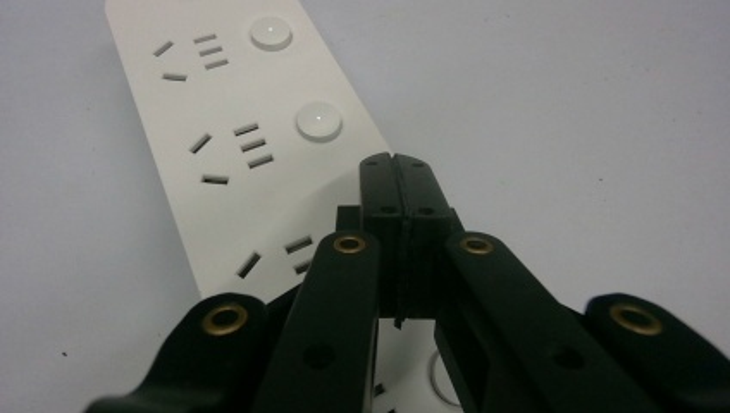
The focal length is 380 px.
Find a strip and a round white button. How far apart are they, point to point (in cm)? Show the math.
Strip: at (233, 138), depth ~ 11.6 cm
Round white button: at (319, 121), depth ~ 12.0 cm
Offset in the image plane ~ 2.7 cm
Depth offset = 12.0 - 11.6 = 0.4 cm
Distance = sqrt(offset in the image plane**2 + depth offset**2) = sqrt(2.7**2 + 0.4**2) = 2.7 cm
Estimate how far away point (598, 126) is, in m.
0.18
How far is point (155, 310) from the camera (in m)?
0.12
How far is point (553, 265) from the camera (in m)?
0.14
